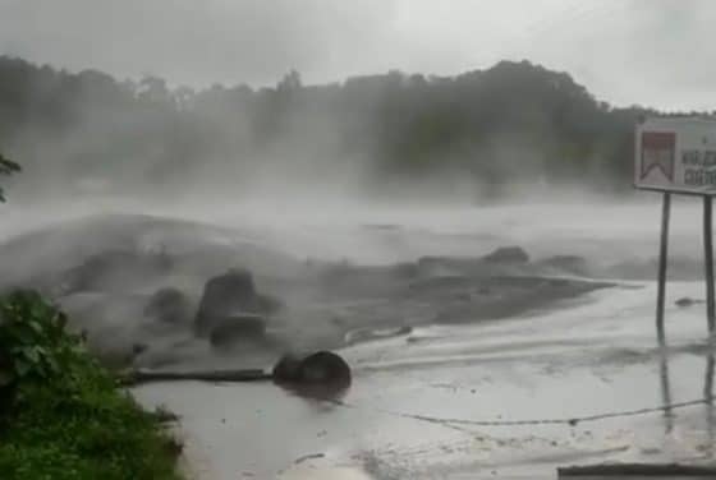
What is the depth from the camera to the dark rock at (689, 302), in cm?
1693.8
